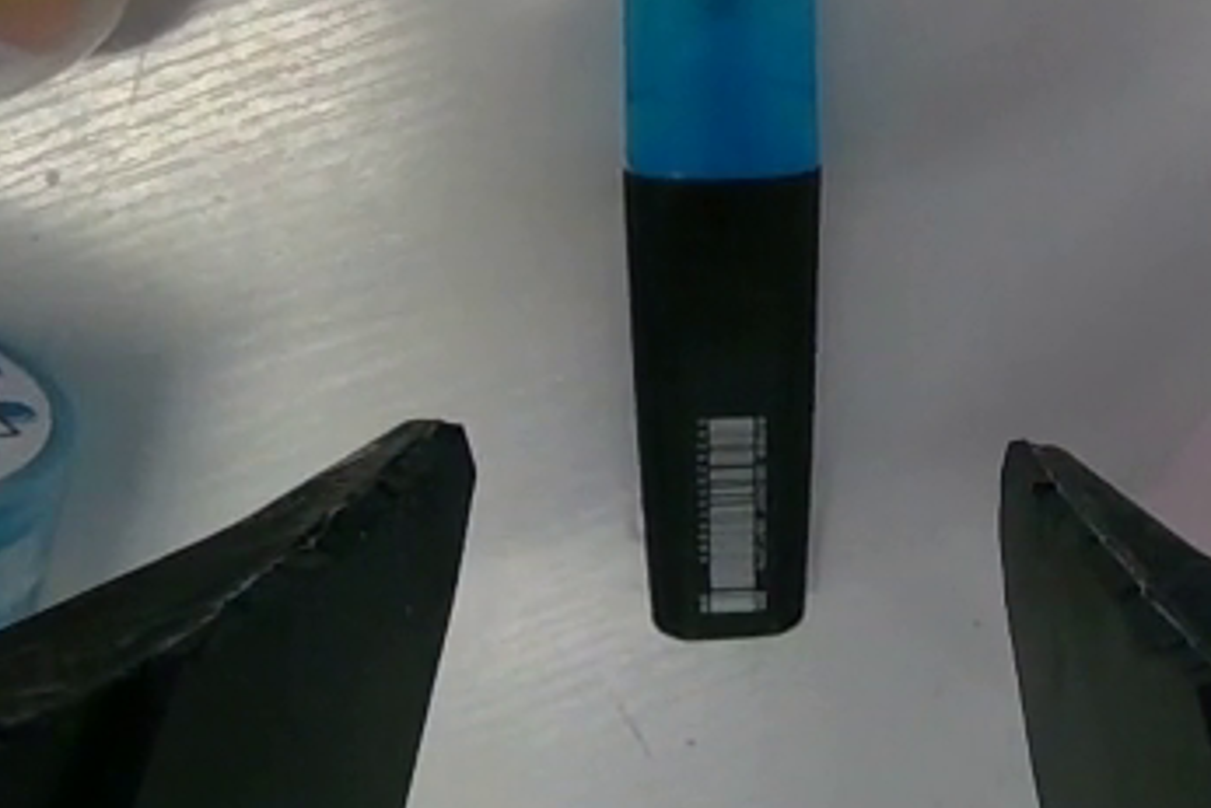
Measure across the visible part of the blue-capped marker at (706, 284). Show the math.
True size: about 2.6 cm
Edges: (632, 285), (817, 283)
Size in the image = sqrt((817 - 632)^2 + (285 - 283)^2) = 185 px
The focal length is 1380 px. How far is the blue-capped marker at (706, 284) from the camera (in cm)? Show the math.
Distance = focal length * true size / size in the image = 1380 * 2.6 / 185 = 19.4 cm
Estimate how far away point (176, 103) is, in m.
0.189
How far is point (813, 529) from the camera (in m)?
0.218
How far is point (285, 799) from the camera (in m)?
0.099
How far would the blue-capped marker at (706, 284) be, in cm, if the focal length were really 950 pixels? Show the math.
Distance = focal length * true size / size in the image = 950 * 2.6 / 185 = 13.4 cm
